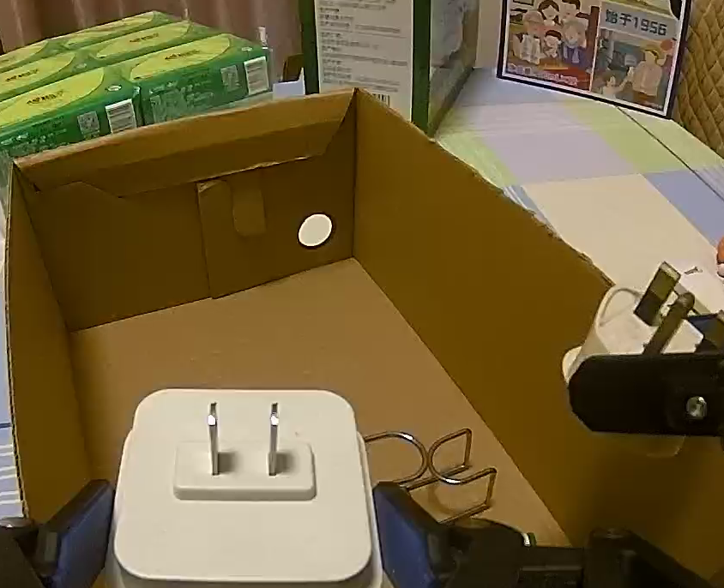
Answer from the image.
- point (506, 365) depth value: 0.311 m
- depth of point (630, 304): 0.176 m
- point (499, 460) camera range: 0.322 m
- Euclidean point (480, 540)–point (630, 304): 0.105 m
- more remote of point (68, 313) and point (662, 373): Point (68, 313)
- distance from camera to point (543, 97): 0.727 m
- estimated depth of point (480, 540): 0.097 m
